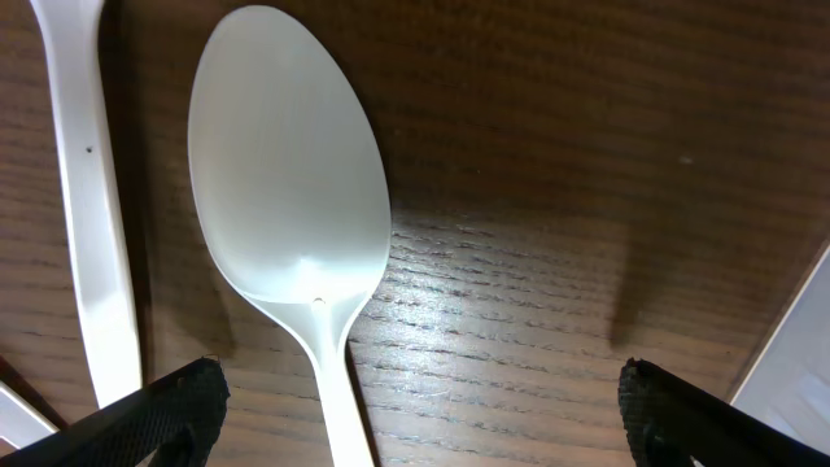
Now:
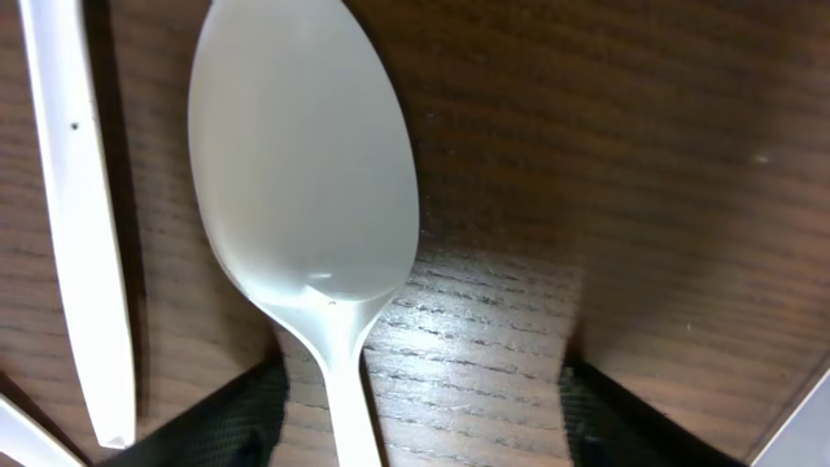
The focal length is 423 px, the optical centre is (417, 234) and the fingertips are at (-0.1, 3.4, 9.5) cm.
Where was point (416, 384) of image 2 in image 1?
[398, 373]
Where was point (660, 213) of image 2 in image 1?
[604, 209]
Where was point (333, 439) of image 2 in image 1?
[325, 429]
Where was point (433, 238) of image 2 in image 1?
[405, 237]
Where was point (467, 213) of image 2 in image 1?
[434, 215]
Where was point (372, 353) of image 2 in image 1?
[357, 345]
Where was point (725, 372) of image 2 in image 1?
[677, 351]
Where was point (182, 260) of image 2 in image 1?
[183, 265]
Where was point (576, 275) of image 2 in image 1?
[535, 267]
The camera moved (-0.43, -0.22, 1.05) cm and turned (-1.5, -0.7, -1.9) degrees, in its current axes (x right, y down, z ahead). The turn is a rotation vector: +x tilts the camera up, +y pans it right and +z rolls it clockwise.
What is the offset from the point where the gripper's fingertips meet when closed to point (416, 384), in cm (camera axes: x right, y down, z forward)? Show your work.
In image 1: (398, 373)
Lens distortion: small
Without the rotation = (398, 373) rotated by (1.5, 0.7, 1.9) degrees = (399, 360)
Shift in y = 360 − 384 = -24 px
Pixels from centre = 360 − 234 = 126 px
Depth = (focal length × move down − pixels from centre × move ahead) / shift = (423 × (-0.22) − 126 × 1.05) / (-24) = (-93.06 − 132.3) / (-24) = -225.36 / (-24) = 9.4 cm
Right of the camera = (x − centre x) × depth / focal length = (416 − 417) × 9.4 / 423 = 0.0 cm
Down from the camera = (y − centre y) × depth / focal length = (384 − 234) × 9.4 / 423 = 3.3 cm
Offset = (right, down, depth) − fingertips = (0.0, 3.3, 9.4) − (-0.1, 3.4, 9.5) = (0.1, -0.1, -0.1) cm
Is that point where the fingertips would close? yes
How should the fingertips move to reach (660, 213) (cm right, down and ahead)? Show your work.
In image 1: (604, 209)
Lens distortion: small
Without the rotation = (604, 209) rotated by (1.5, 0.7, 1.9) degrees = (611, 204)
Shift in x = 611 − 660 = -49 px
Pixels from centre = 611 − 417 = 194 px
Depth = (focal length × move right − pixels from centre × move ahead) / shift = (423 × (-0.43) − 194 × 1.05) / (-49) = (-181.89 − 203.7) / (-49) = -385.59 / (-49) = 7.9 cm
Right of the camera = (x − centre x) × depth / focal length = (660 − 417) × 7.9 / 423 = 4.5 cm
Down from the camera = (y − centre y) × depth / focal length = (213 − 234) × 7.9 / 423 = -0.4 cm
Offset = (right, down, depth) − fingertips = (4.5, -0.4, 7.9) − (-0.1, 3.4, 9.5) = (4.6, -3.8, -1.6) cm
Is that point where the fingertips would close? no
